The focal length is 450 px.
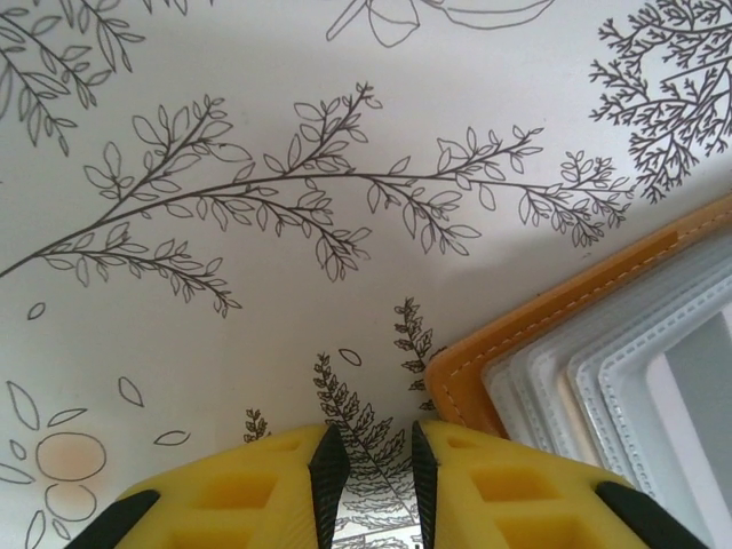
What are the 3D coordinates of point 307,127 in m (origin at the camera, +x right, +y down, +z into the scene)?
(-0.011, -0.026, 0.079)

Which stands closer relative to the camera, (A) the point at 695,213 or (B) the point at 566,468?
(B) the point at 566,468

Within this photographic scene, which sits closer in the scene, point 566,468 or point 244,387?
point 566,468

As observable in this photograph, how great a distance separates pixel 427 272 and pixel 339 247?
18 millimetres

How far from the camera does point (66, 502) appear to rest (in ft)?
0.29

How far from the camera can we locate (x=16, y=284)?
0.08 m

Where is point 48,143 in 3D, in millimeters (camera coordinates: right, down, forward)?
(-55, -22, 75)

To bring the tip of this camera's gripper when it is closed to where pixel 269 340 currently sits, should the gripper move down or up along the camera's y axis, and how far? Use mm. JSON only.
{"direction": "up", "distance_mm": 22}

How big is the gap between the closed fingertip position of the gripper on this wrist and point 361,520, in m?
0.02

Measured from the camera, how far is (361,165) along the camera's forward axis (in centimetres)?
8.1

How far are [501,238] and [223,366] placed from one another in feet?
0.20

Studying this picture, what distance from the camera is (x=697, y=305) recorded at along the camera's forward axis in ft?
0.24

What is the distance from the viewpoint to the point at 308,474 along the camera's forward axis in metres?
0.07

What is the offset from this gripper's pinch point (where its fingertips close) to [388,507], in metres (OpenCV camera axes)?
(0.002, 0.016, 0.003)

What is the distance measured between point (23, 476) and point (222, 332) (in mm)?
49

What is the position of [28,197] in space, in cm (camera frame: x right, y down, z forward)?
(-5.9, -1.4, 7.6)

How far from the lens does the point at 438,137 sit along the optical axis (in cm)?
8.2

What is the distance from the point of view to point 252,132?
3.08 inches

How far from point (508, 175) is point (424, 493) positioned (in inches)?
2.43

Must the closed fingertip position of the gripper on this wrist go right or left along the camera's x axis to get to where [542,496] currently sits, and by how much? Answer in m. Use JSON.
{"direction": "right", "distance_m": 0.024}

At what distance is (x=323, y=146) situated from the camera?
3.15 inches

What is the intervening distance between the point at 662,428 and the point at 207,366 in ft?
0.27

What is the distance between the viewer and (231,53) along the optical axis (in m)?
0.07
